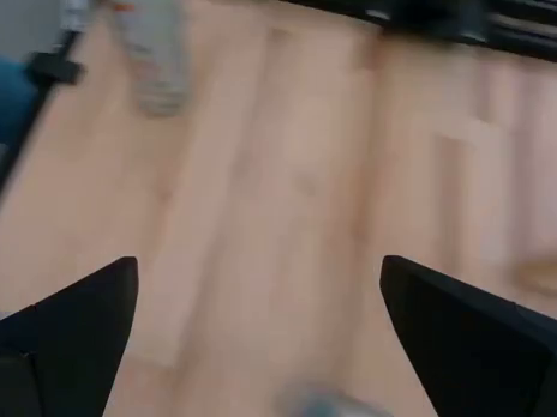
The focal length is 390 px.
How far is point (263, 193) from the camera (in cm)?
36.7
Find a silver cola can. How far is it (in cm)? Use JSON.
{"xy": [147, 11], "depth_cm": 26.6}
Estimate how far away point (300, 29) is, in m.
0.436
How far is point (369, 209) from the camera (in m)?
0.367
